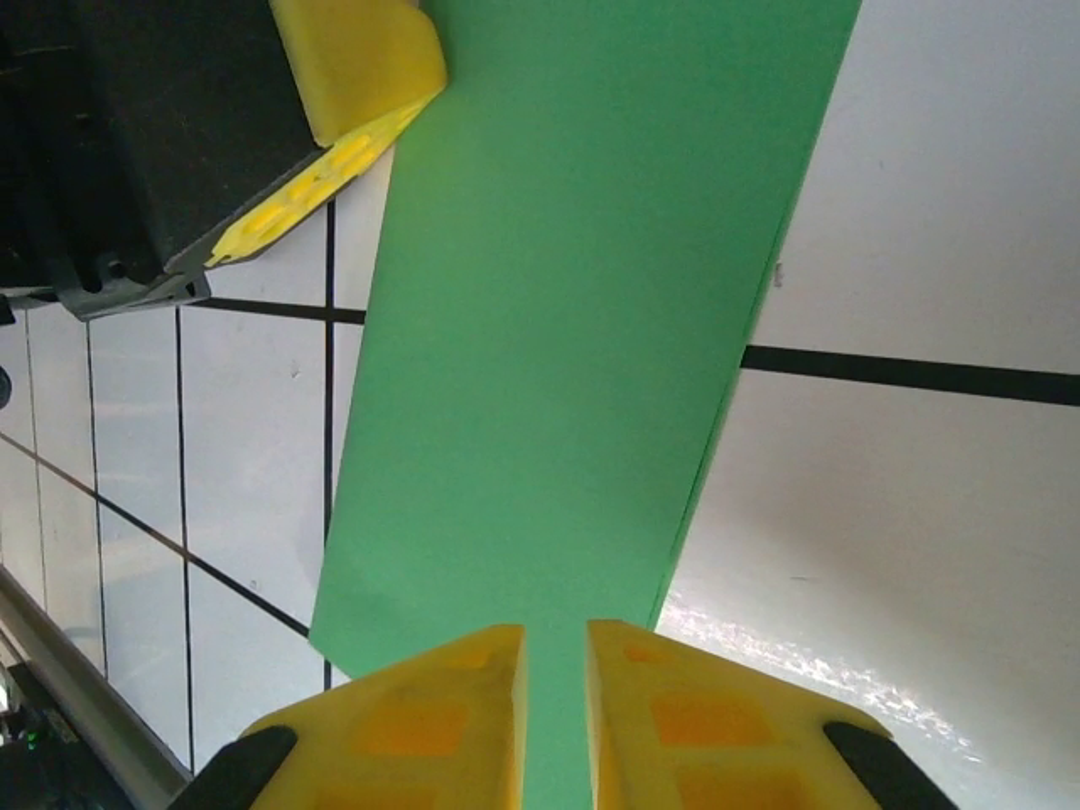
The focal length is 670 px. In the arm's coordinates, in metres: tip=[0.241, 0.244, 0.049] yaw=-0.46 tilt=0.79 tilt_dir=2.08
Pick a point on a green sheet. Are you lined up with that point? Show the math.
Green sheet: pixel (594, 189)
Where the gripper would land if it went straight down: (685, 590)
Offset right in the image ~ -0.016 m
Offset up in the image ~ 0.075 m
Image right, in the arm's axes = (cos(yaw), sin(yaw)) = (cos(-0.46), sin(-0.46)) = (0.896, -0.444)
Image up, in the arm's axes = (-sin(yaw), cos(yaw)) = (0.444, 0.896)
Move = offset right * image right + offset up * image up = -0.016 * (0.896, -0.444) + 0.075 * (0.444, 0.896) = (0.019, 0.074) m
New position = tip + move = (0.241, 0.244) + (0.019, 0.074) = (0.260, 0.318) m
Distance to move = sqrt(0.019**2 + 0.074**2) = 0.076 m
Lined up (within 0.02 m)? 0.076 >= 0.02, so no
